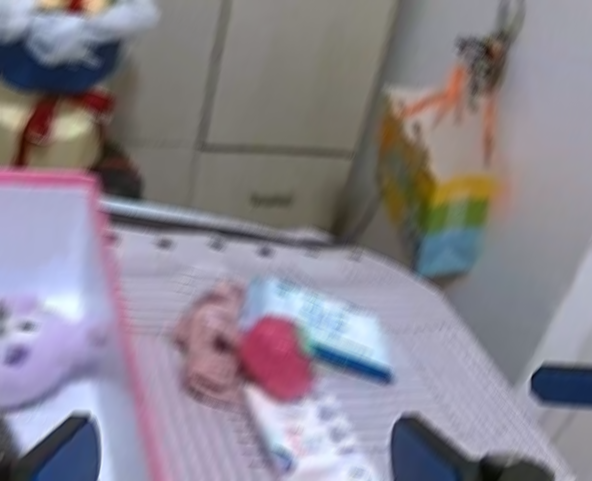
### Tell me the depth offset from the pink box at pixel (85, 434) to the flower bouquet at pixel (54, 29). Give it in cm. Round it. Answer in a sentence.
Seen from the camera, the flower bouquet at pixel (54, 29) lies further off than the pink box at pixel (85, 434) by about 61 cm.

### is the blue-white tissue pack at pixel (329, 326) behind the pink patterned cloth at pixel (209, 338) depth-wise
yes

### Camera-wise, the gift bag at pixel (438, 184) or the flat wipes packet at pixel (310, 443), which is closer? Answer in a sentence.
The gift bag at pixel (438, 184) and the flat wipes packet at pixel (310, 443) differ in depth, and the closer of them is the flat wipes packet.

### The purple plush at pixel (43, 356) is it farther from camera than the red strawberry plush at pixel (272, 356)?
no

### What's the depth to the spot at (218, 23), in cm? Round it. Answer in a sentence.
The range from the camera to the spot at (218, 23) is 112 cm.

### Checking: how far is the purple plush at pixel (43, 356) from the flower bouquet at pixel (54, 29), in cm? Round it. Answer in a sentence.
A straight line from the purple plush at pixel (43, 356) to the flower bouquet at pixel (54, 29) would be 52 cm long.

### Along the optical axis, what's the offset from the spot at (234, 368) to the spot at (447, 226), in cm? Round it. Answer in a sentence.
The extra depth of the spot at (447, 226) over the spot at (234, 368) is 52 cm.

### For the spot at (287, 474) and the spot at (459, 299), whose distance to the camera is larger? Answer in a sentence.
Of the spot at (287, 474) and the spot at (459, 299), the camera is farther from the spot at (459, 299).

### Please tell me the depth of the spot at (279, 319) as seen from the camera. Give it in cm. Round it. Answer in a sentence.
The spot at (279, 319) has a depth from the camera of 44 cm.

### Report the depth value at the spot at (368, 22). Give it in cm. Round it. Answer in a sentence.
Looking through the camera, the spot at (368, 22) is about 123 cm away.

